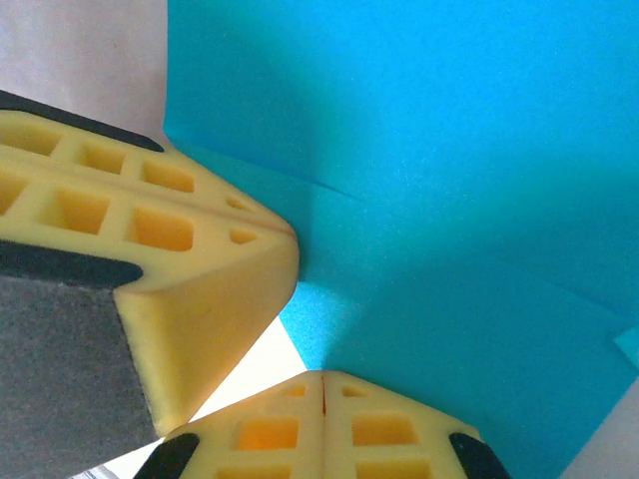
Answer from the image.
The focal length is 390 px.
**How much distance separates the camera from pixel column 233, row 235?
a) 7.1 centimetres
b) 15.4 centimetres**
a

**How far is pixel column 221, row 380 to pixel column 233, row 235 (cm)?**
2.7 centimetres.

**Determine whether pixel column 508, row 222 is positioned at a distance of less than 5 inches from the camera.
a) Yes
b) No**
a

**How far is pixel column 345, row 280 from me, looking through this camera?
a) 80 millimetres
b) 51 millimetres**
a

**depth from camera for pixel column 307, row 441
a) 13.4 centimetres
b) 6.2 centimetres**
b

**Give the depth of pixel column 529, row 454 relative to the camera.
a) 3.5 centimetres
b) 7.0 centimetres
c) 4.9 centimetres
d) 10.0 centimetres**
b

